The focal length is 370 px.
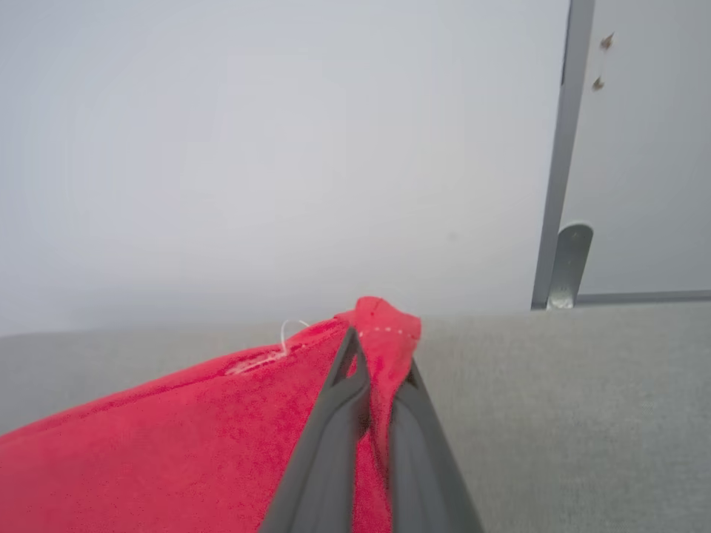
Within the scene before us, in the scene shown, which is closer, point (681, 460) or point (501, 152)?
point (681, 460)

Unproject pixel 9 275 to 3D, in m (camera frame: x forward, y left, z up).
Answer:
(0.587, 0.551, -0.015)

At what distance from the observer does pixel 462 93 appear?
1.035 feet

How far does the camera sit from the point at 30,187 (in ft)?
1.55

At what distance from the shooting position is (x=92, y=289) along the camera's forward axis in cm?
58.4

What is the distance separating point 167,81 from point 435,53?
9.70 inches

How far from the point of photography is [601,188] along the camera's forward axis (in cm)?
44.7

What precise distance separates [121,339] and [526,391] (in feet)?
1.36

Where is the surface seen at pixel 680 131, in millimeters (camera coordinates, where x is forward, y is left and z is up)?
(387, -365, 152)

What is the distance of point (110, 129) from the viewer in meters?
0.39

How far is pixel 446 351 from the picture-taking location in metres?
0.30

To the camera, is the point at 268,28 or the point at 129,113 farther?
the point at 129,113

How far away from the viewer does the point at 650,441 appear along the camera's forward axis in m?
0.21

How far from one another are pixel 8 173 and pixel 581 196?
0.72 metres

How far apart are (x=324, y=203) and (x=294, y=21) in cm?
18.6

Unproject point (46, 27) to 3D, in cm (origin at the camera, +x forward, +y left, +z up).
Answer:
(32.0, 27.4, 21.3)

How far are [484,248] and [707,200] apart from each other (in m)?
0.30

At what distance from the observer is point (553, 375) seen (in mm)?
261

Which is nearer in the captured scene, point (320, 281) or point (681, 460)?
point (681, 460)

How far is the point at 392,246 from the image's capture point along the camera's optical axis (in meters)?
0.47

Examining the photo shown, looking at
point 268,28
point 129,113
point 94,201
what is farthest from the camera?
point 94,201

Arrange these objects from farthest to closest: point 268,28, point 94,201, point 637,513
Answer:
point 94,201 > point 268,28 > point 637,513

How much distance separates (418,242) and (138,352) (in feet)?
1.10
